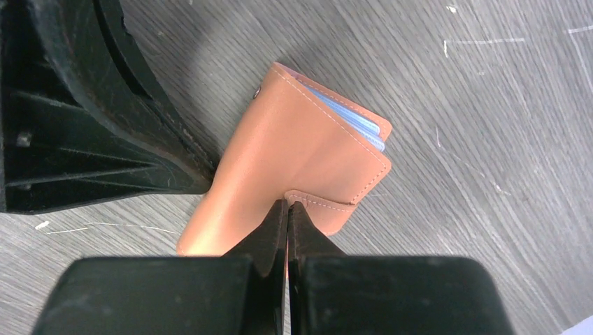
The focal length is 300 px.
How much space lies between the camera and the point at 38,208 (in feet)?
0.359

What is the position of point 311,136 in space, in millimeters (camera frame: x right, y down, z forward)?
(9, -16, 140)

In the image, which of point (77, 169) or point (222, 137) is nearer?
point (77, 169)

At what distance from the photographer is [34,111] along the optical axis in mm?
80

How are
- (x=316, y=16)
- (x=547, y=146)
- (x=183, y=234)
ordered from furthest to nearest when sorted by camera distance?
(x=547, y=146) > (x=183, y=234) > (x=316, y=16)

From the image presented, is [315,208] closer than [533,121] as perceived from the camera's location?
Yes

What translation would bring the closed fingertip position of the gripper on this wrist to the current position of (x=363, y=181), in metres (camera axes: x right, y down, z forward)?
(0.039, -0.013, 0.003)

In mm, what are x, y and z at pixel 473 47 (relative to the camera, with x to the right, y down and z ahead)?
(94, -64, 155)

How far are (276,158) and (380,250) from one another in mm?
105

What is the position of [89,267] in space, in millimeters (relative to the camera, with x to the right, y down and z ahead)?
(-23, 11, 34)

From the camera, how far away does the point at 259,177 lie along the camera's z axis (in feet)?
0.475

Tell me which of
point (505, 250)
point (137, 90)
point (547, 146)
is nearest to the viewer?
point (137, 90)

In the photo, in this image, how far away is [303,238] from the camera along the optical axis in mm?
95

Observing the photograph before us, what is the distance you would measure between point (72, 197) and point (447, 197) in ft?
0.652

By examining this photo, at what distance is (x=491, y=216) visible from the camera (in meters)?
0.201

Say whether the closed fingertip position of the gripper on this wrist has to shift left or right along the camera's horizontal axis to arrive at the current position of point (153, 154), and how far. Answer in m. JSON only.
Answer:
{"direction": "left", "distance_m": 0.050}

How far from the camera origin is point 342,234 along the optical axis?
0.627ft

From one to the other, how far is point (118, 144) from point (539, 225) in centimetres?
26.1

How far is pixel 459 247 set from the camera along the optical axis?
8.21 inches

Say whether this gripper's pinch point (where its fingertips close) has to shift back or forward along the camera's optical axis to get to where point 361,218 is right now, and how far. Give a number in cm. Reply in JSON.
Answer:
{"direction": "forward", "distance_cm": 3.9}

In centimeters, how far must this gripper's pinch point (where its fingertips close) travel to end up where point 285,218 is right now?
3.0

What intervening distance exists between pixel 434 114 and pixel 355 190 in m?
0.064

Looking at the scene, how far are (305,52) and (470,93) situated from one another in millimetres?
94

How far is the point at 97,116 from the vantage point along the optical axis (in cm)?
7.7

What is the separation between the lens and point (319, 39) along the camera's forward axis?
14.5 centimetres

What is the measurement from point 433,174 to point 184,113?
0.146 m

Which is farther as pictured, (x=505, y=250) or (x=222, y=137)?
(x=505, y=250)
